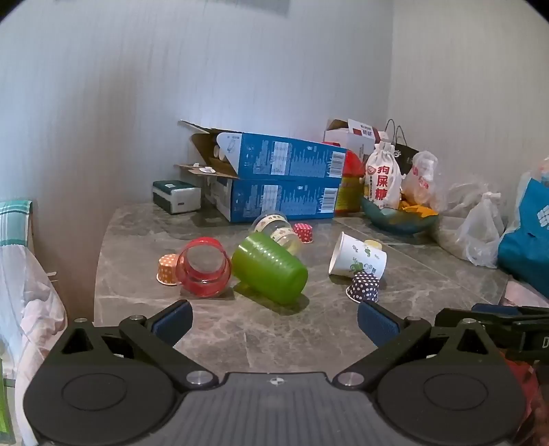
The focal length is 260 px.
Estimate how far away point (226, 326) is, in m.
0.276
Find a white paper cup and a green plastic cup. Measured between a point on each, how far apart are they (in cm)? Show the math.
White paper cup: pixel (351, 256), depth: about 37.6 cm
Green plastic cup: pixel (261, 263), depth: about 31.4 cm
Difference across the image: about 13.3 cm
Depth difference = 37.6 - 31.4 = 6.2 cm
Straight-line distance = sqrt(difference across the image^2 + depth difference^2) = sqrt(13.3^2 + 6.2^2) = 14.7 cm
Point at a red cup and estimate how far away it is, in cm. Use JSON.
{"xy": [202, 284], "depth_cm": 32.1}
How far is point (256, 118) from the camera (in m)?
0.778
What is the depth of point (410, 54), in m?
0.858
